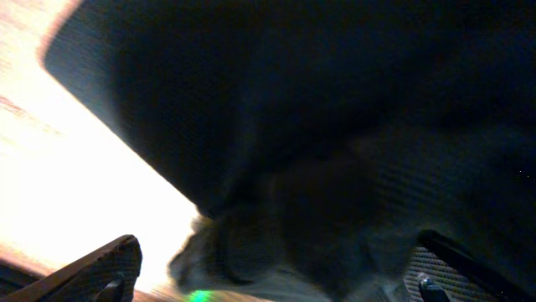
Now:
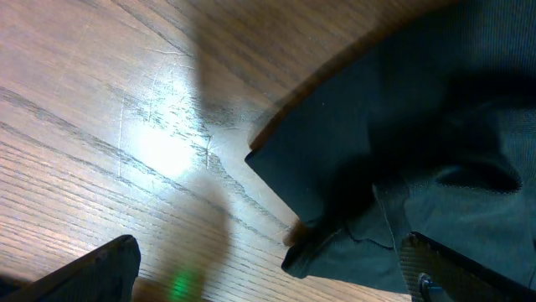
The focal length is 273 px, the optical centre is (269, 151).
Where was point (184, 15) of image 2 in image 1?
out of view
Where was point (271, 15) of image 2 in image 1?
out of view
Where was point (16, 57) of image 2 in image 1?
out of view
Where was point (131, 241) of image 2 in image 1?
on the gripper
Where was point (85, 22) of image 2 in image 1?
out of view
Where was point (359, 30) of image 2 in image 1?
out of view
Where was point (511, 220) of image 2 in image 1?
out of view
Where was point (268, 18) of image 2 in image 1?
out of view
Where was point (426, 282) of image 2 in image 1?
on the gripper
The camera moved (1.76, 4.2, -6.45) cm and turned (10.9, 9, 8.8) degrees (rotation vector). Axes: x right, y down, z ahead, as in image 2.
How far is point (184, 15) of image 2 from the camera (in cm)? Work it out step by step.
Same point in image 1: out of view, so can't triangulate
Depth ≈ 13.9 cm
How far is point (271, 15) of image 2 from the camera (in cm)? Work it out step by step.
Same point in image 1: out of view, so can't triangulate
Depth ≈ 14.2 cm
